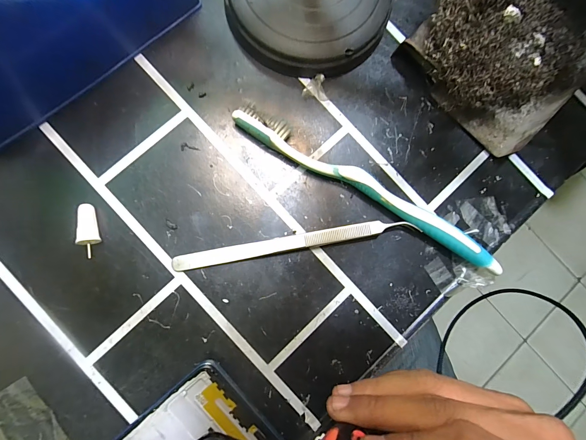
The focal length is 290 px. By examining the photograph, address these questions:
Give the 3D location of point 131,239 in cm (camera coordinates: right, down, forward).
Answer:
(-9.7, 1.2, 17.2)

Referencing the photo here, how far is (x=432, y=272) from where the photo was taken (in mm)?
185

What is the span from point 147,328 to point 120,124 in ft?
0.411

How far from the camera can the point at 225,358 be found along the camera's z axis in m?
0.170

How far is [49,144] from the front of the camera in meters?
0.174

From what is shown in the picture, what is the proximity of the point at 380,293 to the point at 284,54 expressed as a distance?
0.160 metres

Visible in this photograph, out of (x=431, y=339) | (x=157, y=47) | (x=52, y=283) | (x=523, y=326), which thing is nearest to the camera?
(x=52, y=283)

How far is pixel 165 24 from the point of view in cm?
18.0

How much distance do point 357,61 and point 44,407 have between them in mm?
275

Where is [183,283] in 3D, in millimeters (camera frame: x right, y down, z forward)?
(-65, 38, 172)

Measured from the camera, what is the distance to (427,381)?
0.492 ft

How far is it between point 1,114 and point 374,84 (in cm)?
22.0

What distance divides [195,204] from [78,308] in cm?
8.8

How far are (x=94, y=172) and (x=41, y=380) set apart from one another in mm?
120

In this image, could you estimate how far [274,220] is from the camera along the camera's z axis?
180 millimetres

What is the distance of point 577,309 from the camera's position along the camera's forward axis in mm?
1072

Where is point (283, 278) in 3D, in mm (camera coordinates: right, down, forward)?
(-6, 36, 177)

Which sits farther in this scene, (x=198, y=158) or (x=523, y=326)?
(x=523, y=326)

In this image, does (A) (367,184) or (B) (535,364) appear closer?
(A) (367,184)

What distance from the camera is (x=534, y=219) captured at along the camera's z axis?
102.0cm

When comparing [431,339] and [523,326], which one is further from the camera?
[523,326]

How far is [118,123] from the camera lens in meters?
0.179

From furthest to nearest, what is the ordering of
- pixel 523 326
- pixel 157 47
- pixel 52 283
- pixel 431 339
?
pixel 523 326 > pixel 431 339 > pixel 157 47 > pixel 52 283
